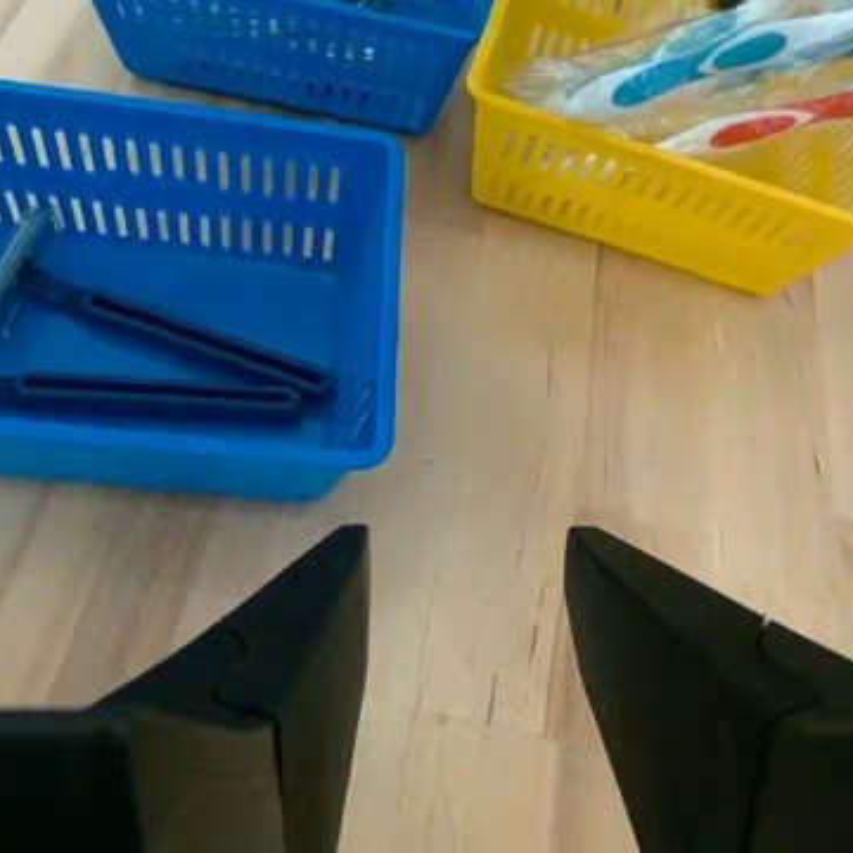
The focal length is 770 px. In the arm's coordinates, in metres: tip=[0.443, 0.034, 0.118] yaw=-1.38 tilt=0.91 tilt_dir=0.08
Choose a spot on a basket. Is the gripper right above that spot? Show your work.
Basket: pixel (745, 221)
Spot straight below the gripper: (379, 731)
Offset right in the image ~ 0.120 m
Offset up in the image ~ 0.163 m
Image right, in the arm's axes = (cos(yaw), sin(yaw)) = (cos(-1.38), sin(-1.38)) = (0.190, -0.982)
Image up, in the arm's axes = (-sin(yaw), cos(yaw)) = (0.982, 0.190)
Move = offset right * image right + offset up * image up = 0.120 * (0.190, -0.982) + 0.163 * (0.982, 0.190) = (0.183, -0.087) m
Goal = tip + move = (0.443, 0.034) + (0.183, -0.087) = (0.626, -0.053) m
Distance to move = sqrt(0.183**2 + (-0.087)**2) = 0.203 m
Lined up (within 0.02 m)? 0.203 >= 0.02, so no
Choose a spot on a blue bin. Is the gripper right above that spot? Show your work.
Blue bin: pixel (223, 209)
Spot straight below the gripper: (379, 731)
Offset right in the image ~ -0.059 m
Offset up in the image ~ 0.154 m
Image right, in the arm's axes = (cos(yaw), sin(yaw)) = (cos(-1.38), sin(-1.38)) = (0.190, -0.982)
Image up, in the arm's axes = (-sin(yaw), cos(yaw)) = (0.982, 0.190)
Move = offset right * image right + offset up * image up = -0.059 * (0.190, -0.982) + 0.154 * (0.982, 0.190) = (0.140, 0.087) m
Goal = tip + move = (0.443, 0.034) + (0.140, 0.087) = (0.583, 0.121) m
Distance to move = sqrt(0.140**2 + 0.087**2) = 0.165 m
Lined up (within 0.02 m)? 0.165 >= 0.02, so no
